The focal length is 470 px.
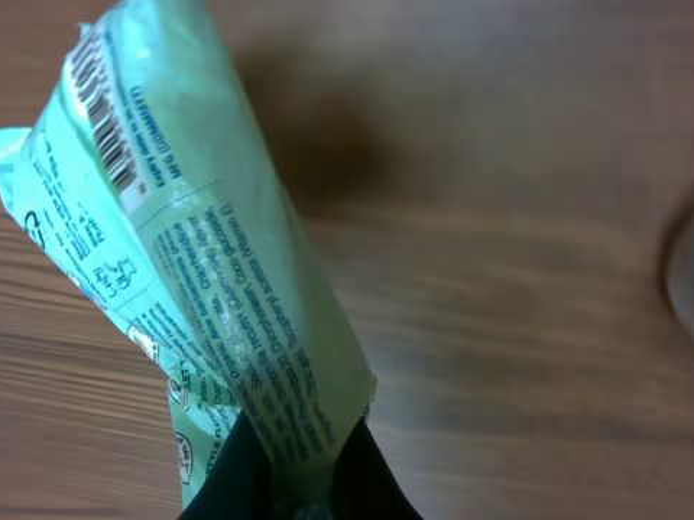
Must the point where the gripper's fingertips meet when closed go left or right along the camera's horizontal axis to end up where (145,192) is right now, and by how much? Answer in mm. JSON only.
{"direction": "left", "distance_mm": 23}

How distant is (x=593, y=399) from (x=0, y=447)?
0.28 m

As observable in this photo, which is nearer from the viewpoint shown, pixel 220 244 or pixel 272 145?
pixel 220 244

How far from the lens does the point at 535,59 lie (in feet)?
0.52

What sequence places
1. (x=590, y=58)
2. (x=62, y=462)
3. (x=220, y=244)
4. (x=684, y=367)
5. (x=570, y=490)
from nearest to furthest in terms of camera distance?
(x=220, y=244) < (x=590, y=58) < (x=684, y=367) < (x=570, y=490) < (x=62, y=462)

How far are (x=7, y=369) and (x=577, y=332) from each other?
0.831 ft

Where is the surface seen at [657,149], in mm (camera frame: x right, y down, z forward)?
(104, -37, 163)

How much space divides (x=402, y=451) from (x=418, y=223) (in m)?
0.10

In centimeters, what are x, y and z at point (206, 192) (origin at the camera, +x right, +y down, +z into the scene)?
(-2.0, -0.9, 6.5)

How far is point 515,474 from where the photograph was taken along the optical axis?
0.672ft

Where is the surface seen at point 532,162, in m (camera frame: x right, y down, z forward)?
(0.065, -0.034, 0.168)

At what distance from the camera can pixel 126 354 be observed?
0.20 m

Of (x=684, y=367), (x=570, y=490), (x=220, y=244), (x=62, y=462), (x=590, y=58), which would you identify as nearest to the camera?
(x=220, y=244)

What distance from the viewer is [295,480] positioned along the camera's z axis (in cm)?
6.9

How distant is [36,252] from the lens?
7.65 inches

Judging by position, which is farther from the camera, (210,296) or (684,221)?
(684,221)

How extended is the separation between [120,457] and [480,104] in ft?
0.74

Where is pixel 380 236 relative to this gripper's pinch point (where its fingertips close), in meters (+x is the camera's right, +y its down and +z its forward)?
(0.019, -0.044, 0.085)

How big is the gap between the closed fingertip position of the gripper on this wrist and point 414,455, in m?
0.13

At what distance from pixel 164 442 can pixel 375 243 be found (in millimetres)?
140

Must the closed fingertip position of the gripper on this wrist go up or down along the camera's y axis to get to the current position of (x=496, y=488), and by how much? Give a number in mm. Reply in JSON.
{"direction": "down", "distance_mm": 65}

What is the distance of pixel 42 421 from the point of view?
22.1cm

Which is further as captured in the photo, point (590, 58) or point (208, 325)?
point (590, 58)

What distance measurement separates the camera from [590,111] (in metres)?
0.16

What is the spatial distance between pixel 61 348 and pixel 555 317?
0.21 meters

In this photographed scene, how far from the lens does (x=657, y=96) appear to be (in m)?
0.16

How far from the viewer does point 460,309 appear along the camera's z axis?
0.19 meters
